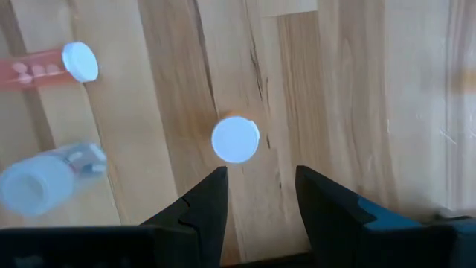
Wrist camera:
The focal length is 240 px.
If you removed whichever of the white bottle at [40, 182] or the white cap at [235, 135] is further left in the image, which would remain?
the white cap

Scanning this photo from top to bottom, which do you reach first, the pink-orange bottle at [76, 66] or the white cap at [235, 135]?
the pink-orange bottle

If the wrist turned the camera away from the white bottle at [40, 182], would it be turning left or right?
right

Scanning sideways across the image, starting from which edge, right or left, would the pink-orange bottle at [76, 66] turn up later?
right

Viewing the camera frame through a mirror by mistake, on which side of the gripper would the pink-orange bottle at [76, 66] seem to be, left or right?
right

